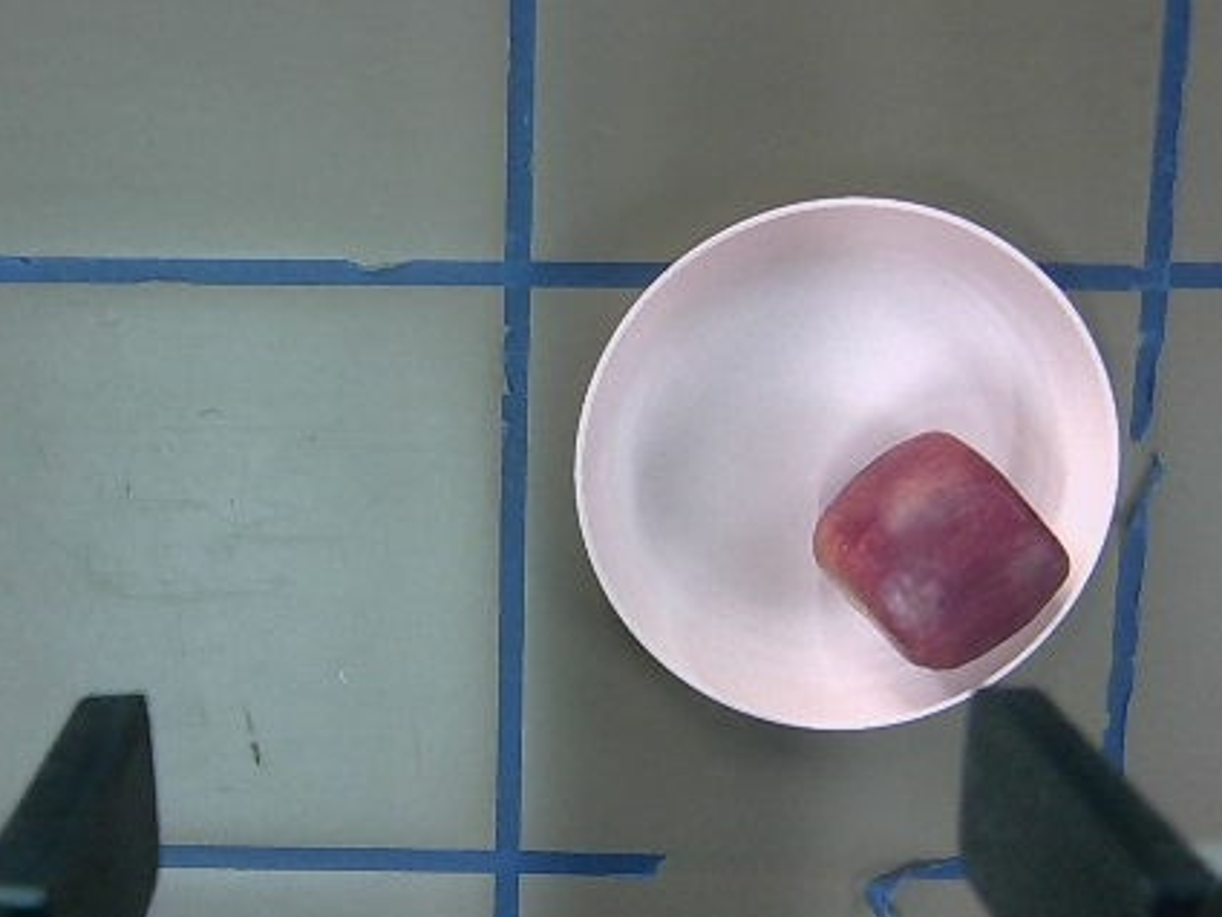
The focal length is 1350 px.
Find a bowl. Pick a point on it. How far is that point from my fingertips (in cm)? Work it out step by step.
Where the fingertips would meet: at (555, 729), depth ≈ 15.9 cm
Bowl: at (828, 333), depth ≈ 50.7 cm
Ahead = object depth − fingertip depth = 50.7 − 15.9 = 34.8 cm
Right of the fingertips ≈ 12.7 cm
Down from the fingertips ≈ -6.4 cm
Total distance = √(ahead² + right² + down²) = √(34.8² + 12.7² + (-6.4)²) = 37.6 cm
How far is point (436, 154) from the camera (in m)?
0.507
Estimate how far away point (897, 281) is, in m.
0.500
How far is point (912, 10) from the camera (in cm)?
49.5
